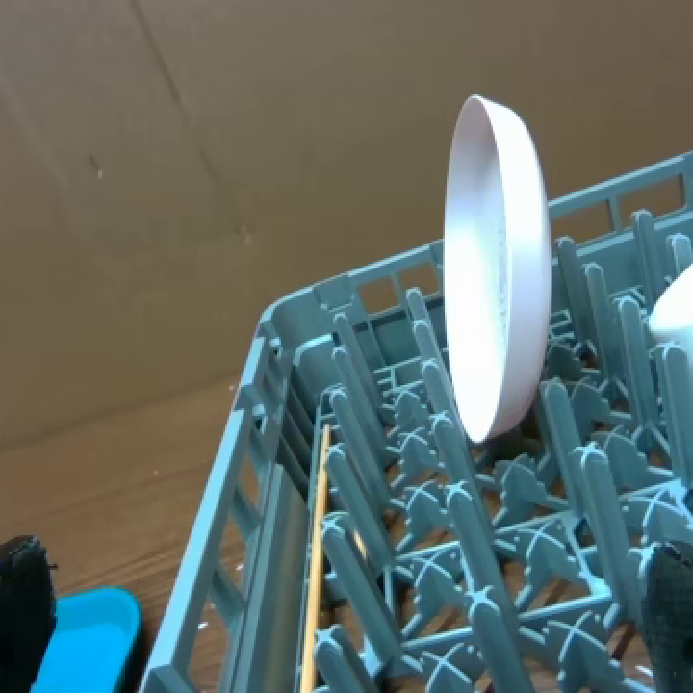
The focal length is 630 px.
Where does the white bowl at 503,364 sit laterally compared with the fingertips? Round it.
Close to 7 cm right.

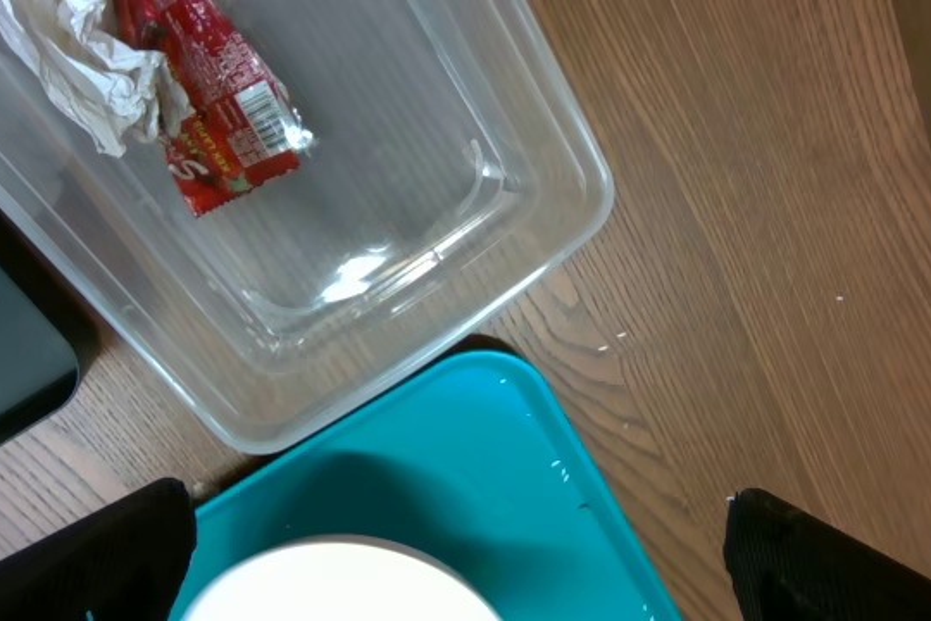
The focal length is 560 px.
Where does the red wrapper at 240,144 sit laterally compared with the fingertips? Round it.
Close to 10 cm left.

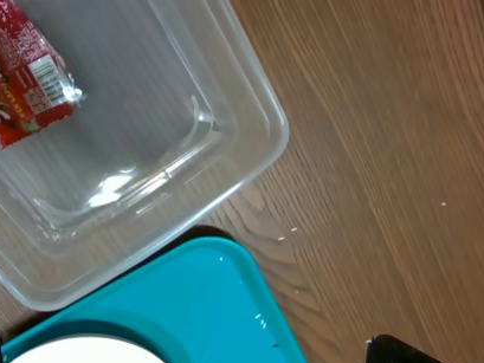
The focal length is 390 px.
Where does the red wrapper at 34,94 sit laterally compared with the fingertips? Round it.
Close to 10 cm left.

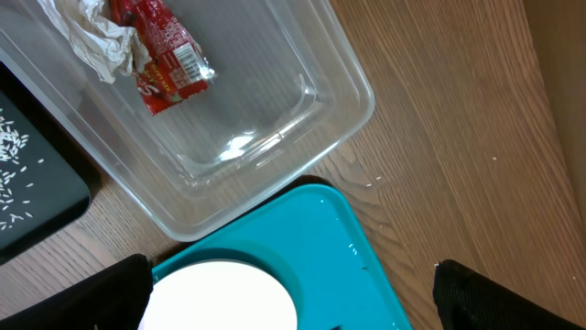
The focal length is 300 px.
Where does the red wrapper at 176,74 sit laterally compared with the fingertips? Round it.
Close to 10 cm left.

